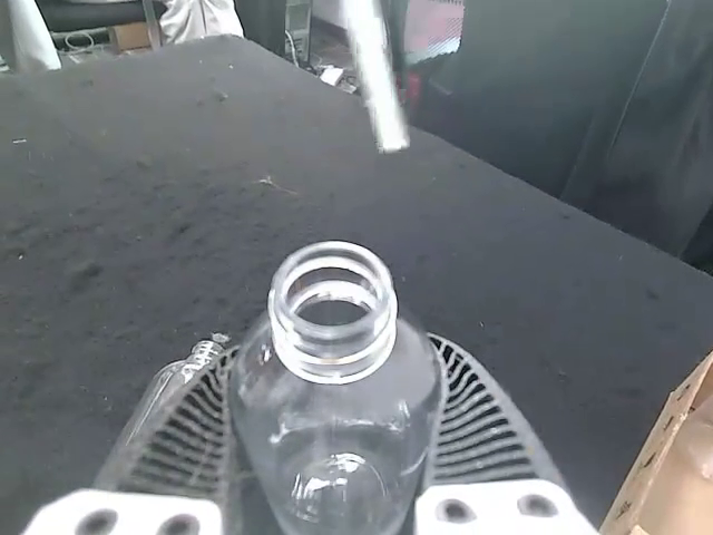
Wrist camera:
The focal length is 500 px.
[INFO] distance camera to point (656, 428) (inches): 11.5
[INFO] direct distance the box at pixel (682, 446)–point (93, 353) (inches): 13.8
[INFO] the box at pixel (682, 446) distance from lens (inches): 11.6
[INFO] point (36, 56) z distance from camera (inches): 48.2
